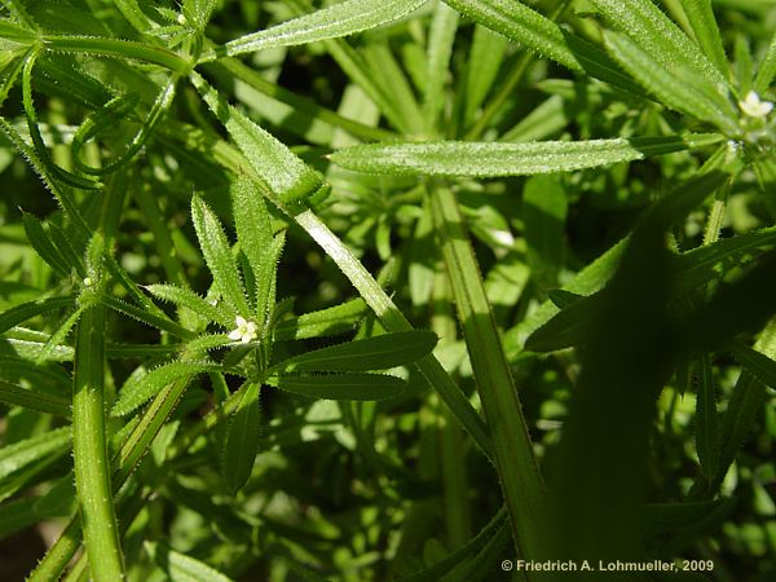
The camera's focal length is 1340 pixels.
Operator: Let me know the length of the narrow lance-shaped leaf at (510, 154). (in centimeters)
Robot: approx. 3.5 centimeters
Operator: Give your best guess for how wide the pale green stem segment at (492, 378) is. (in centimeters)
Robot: approx. 0.3 centimeters
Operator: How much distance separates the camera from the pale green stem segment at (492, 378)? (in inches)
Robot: approx. 5.1 inches
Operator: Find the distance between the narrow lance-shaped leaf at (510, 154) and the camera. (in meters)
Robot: approx. 0.122 meters
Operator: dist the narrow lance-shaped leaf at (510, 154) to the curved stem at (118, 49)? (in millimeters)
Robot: approx. 37 millimeters
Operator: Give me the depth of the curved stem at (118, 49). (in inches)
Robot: approx. 4.7 inches
